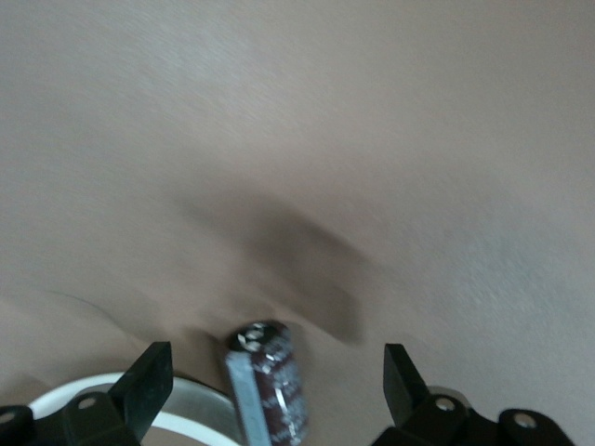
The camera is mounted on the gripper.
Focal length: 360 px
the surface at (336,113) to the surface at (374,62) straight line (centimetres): 2.4
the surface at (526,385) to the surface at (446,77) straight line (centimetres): 14.5
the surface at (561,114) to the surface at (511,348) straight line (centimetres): 10.4
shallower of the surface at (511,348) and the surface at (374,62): surface at (374,62)
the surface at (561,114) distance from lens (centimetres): 14.2
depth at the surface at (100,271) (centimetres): 15.8
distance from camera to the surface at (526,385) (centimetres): 16.9
